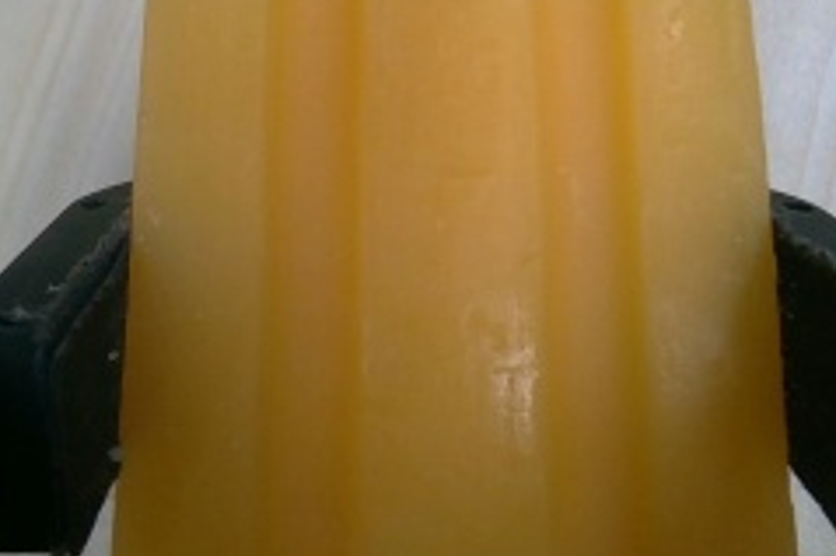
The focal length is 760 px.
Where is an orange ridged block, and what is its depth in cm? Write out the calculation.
Position in the image: (456, 407)
Edges: (134, 239), (767, 239)
Apparent size = 767 − 134 = 633 px
True size ≈ 6.6 cm
Depth = focal length × true size / apparent size = 760 × 6.6 / 633 = 7.9 cm
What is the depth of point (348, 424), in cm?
7.5
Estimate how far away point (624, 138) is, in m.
0.08
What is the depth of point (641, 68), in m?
0.08
